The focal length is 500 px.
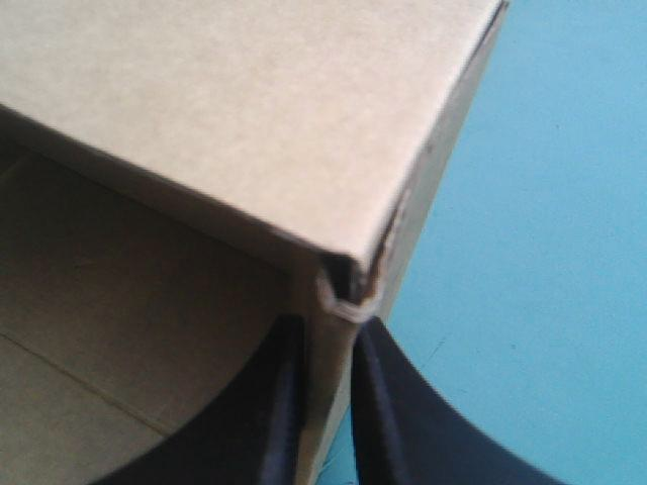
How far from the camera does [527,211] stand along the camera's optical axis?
0.31 metres

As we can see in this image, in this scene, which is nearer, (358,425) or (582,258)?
(358,425)

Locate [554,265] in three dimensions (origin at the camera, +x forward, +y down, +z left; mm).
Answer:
(288, 27, -133)

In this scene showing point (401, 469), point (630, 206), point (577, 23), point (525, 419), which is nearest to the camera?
point (401, 469)

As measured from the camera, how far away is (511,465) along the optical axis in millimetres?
64

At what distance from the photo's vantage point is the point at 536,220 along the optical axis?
305 mm

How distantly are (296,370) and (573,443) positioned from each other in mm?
202

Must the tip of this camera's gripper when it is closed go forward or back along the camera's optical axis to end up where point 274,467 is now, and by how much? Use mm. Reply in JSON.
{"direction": "back", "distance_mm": 58}

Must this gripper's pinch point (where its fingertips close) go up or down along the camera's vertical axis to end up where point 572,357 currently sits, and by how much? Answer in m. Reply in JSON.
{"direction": "down", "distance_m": 0.039}

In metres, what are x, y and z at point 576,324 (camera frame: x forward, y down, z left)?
(0.269, 0.057, -0.136)

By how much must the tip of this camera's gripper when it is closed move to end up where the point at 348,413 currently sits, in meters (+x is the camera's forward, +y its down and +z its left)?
(0.122, 0.063, -0.011)

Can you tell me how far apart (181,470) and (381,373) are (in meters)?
0.04

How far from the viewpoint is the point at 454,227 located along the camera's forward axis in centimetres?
30.2

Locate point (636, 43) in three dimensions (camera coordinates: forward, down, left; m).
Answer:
(0.394, -0.137, -0.245)

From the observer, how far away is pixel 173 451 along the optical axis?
6.6cm

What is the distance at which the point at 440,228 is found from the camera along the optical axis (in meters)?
0.30

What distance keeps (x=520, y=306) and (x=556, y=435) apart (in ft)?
0.21

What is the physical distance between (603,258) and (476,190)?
8.1 cm

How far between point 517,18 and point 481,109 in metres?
0.11

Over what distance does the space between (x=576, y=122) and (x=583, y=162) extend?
35mm

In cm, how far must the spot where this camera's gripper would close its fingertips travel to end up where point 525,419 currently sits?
16.7

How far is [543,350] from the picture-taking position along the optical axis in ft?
0.86

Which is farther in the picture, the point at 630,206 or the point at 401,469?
the point at 630,206

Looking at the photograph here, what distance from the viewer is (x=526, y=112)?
0.35 m

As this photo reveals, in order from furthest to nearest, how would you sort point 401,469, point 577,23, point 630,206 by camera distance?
1. point 577,23
2. point 630,206
3. point 401,469

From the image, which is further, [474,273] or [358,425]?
[474,273]

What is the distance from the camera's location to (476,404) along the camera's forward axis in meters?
0.25
